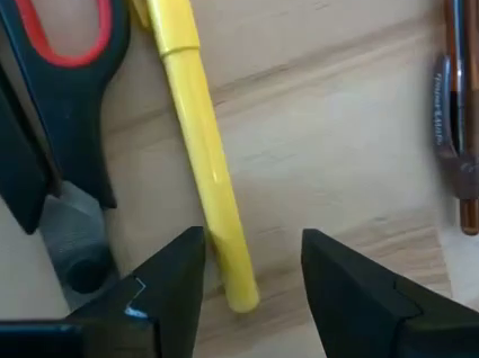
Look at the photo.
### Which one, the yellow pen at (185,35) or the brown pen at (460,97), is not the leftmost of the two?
the brown pen

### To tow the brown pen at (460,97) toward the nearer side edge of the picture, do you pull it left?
no

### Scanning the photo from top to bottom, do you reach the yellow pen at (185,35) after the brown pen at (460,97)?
no

